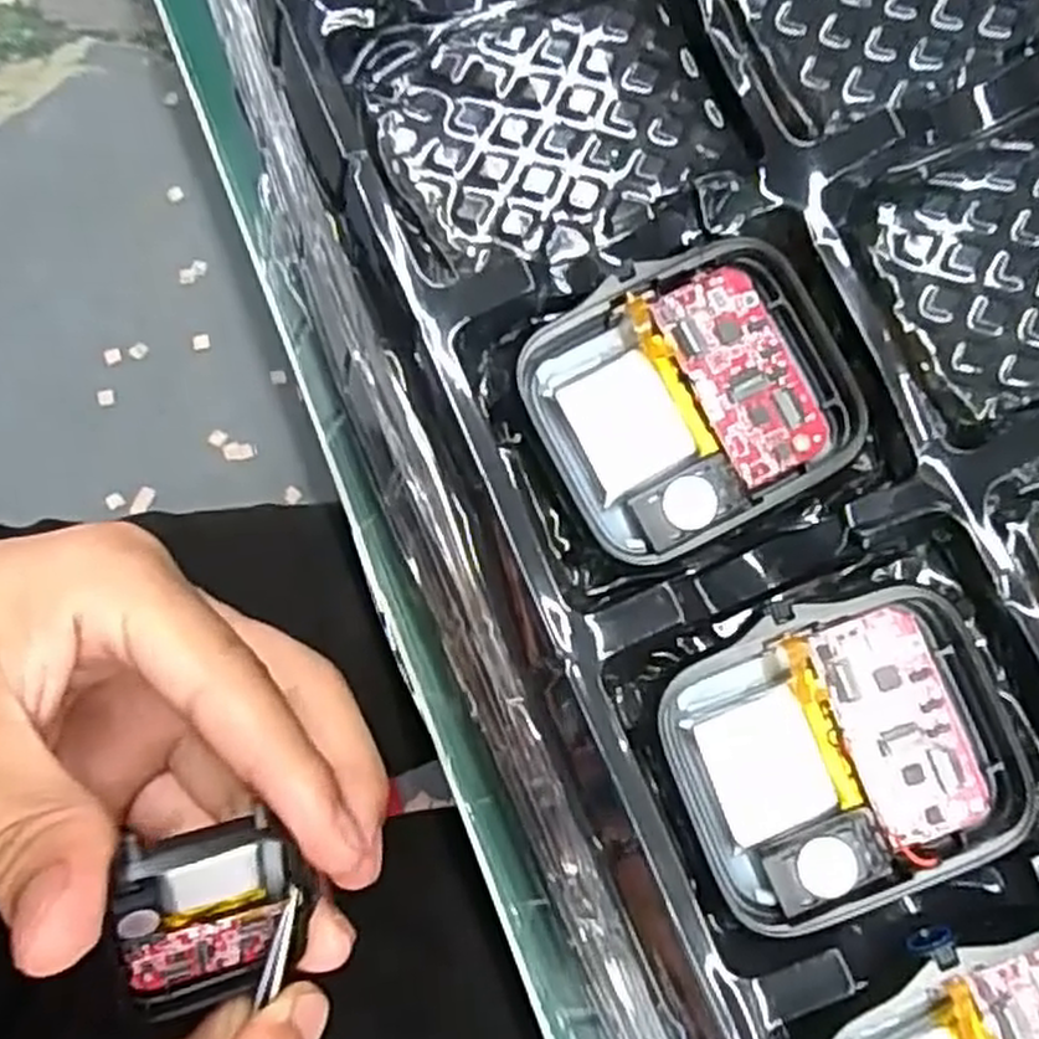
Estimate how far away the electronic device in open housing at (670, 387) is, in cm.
13.1
